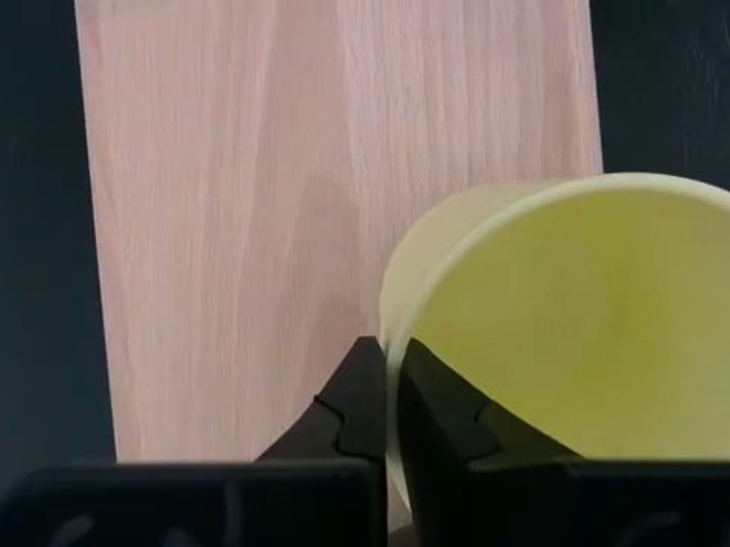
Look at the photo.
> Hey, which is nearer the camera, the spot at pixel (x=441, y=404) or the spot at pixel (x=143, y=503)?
spot at pixel (x=143, y=503)
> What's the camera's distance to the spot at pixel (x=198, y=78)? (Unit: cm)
18.3
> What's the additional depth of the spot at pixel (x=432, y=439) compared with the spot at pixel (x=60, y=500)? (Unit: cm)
3.7
